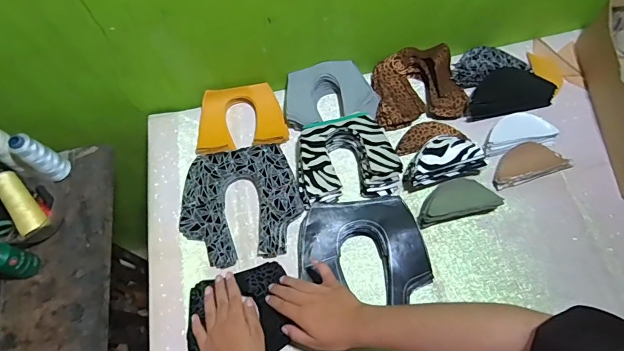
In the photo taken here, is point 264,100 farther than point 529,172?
Yes

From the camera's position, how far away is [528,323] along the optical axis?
13.95 inches

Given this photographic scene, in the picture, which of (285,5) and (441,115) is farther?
(441,115)

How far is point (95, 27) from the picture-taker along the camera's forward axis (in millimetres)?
573

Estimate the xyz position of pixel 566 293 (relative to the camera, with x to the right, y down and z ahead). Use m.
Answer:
(0.366, 0.170, 0.574)

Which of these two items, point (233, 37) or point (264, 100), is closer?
point (233, 37)

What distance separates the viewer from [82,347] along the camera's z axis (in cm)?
60.6

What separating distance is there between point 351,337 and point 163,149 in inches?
18.27

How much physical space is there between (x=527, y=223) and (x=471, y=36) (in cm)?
35.2

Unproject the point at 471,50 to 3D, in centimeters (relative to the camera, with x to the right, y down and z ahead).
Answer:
(29.8, -23.4, 74.6)

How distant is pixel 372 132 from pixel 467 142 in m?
0.148

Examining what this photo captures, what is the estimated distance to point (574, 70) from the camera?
721mm

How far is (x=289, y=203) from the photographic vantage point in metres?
0.642

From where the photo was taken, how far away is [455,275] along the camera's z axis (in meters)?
0.600

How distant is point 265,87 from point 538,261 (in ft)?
1.753

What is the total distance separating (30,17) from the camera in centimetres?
54.5

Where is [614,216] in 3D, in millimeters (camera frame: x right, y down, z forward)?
(465, 64, 614)

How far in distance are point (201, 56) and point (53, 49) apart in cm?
21.7

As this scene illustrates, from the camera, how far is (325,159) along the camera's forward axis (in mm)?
651

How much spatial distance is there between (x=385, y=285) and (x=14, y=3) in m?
0.642

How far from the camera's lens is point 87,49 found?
2.001 feet
